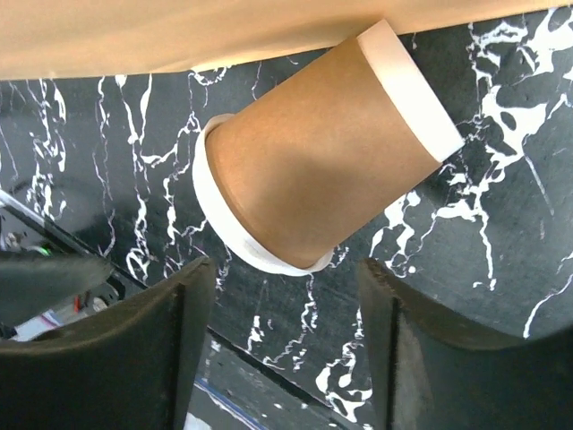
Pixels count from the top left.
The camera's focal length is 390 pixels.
camera proximity pixel (394, 181) vs pixel (487, 108): pixel (394, 181)
pixel (462, 54) distance to camera: 17.4 centimetres
pixel (244, 90) distance from viewpoint: 24.0 centimetres
sensor-to-pixel (528, 149) distance: 17.3 centimetres
